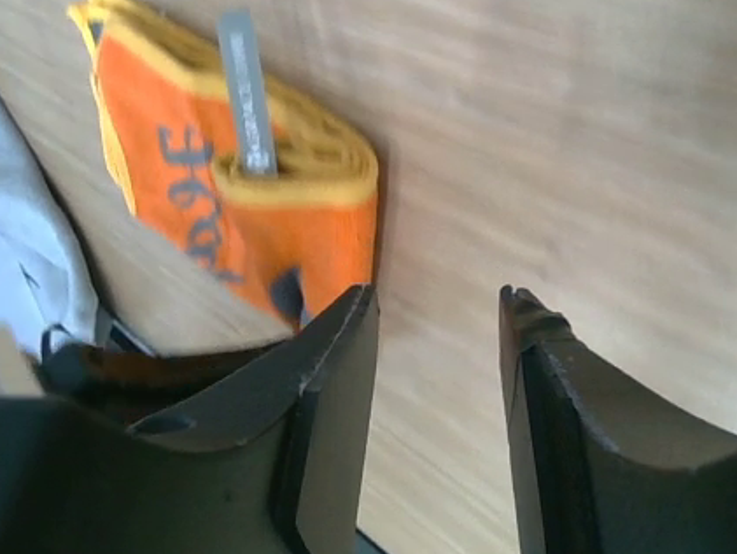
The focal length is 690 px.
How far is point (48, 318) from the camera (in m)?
0.699
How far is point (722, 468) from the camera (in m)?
0.043
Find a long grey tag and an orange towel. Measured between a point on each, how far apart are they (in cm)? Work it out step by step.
Long grey tag: at (238, 41), depth ≈ 22.2 cm
Orange towel: at (284, 239), depth ≈ 26.0 cm
Offset in the image plane ≈ 6.6 cm
Depth offset = 26.0 - 22.2 = 3.8 cm
Distance = √(offset in the image plane² + depth offset²) = √(6.6² + 3.8²) = 7.6 cm
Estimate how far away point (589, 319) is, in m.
0.218
